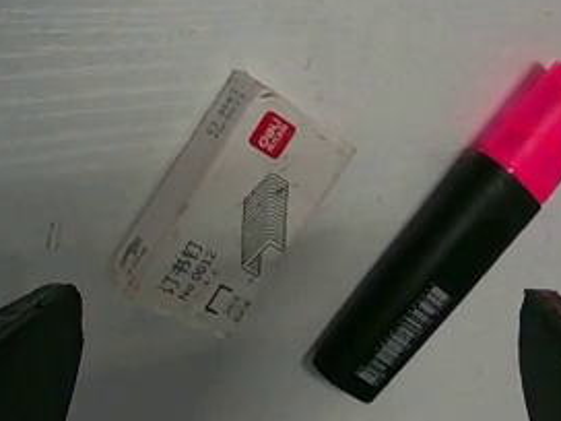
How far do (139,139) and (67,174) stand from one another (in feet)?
0.056

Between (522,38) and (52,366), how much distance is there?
148 millimetres

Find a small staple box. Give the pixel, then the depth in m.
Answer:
(234, 203), 0.177 m

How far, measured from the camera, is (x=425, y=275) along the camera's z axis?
21.3 centimetres

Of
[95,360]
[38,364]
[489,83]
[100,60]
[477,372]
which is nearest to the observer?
[38,364]

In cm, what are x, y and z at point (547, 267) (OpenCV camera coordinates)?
(8.5, 1.8, 25.3)

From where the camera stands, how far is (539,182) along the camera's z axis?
213 mm

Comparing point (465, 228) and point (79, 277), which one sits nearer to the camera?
point (79, 277)

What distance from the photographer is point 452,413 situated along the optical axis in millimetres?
258

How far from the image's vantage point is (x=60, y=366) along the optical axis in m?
0.141

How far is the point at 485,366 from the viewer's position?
0.257 meters

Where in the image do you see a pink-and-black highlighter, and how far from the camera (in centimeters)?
(460, 238), 21.2 centimeters

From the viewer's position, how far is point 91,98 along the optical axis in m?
0.171

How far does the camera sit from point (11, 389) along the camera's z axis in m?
0.119

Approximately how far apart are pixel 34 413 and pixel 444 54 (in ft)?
0.434

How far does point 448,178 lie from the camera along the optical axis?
0.221m

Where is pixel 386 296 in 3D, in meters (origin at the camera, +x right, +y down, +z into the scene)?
(0.028, 0.023, 0.214)

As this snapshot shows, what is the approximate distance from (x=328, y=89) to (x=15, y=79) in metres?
0.071
